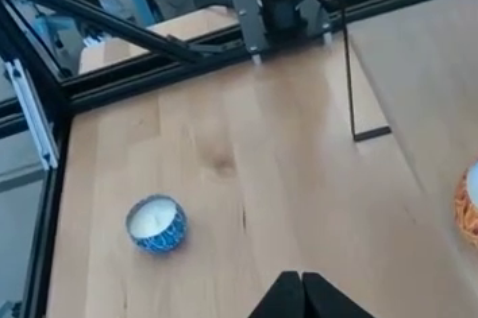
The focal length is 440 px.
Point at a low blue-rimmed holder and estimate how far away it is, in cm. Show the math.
Location: (154, 217)
Opposite edges: (137, 244), (178, 203)
Apparent size = √((178 − 137)² + (244 − 203)²) = 58 px
Physical size ≈ 6.0 cm
Depth = focal length × physical size ÷ apparent size = 440 × 6.0 ÷ 58 = 45.5 cm
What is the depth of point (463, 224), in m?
0.234
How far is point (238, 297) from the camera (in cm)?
42.7
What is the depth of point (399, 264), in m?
0.409
